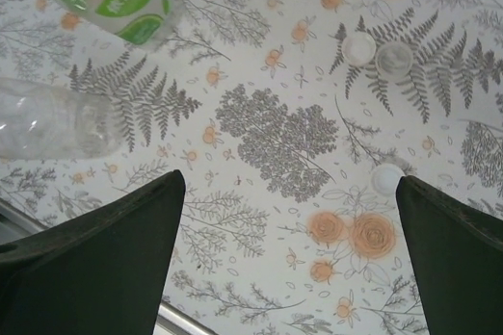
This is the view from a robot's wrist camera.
**Question:** left or right: which way must the white bottle cap @ column 393, row 56 shift to be centred horizontally in the frame?
**Answer:** Left

**Question:** camera fixed. does the small white cap @ column 359, row 44 move left or right to get centred horizontally?
**Answer:** Left

**Question:** Is the white bottle cap @ column 393, row 56 narrow enough to fit between gripper fingers that open to 0.01 m?
**Answer:** No

**Question:** Is the small white cap @ column 359, row 44 too big across to fit between gripper fingers set to 0.069 m?
**Answer:** No

